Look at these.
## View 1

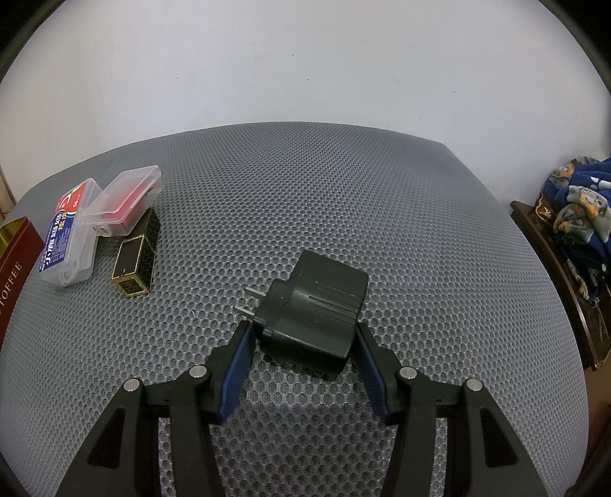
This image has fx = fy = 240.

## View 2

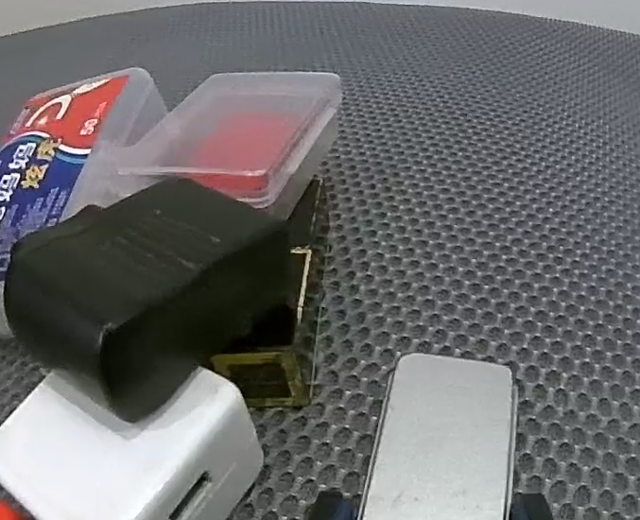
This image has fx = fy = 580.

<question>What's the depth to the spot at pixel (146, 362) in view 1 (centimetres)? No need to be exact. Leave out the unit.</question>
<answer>11</answer>
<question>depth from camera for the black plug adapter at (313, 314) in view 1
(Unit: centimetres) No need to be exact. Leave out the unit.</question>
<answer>11</answer>
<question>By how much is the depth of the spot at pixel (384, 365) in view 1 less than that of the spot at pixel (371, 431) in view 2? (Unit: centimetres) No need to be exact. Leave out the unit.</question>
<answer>6</answer>
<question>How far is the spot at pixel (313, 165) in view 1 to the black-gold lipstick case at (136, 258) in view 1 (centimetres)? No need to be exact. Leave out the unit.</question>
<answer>21</answer>
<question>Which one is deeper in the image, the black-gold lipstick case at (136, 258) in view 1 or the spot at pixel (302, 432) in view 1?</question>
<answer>black-gold lipstick case at (136, 258) in view 1</answer>
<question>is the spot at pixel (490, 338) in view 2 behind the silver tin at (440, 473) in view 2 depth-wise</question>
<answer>Yes.</answer>
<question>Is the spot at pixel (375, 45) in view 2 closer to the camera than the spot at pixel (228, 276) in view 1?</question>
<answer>No.</answer>
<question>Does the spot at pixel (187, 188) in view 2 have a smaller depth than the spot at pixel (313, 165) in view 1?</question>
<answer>Yes.</answer>
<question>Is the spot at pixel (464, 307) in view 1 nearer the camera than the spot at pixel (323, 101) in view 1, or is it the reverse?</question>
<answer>spot at pixel (464, 307) in view 1</answer>
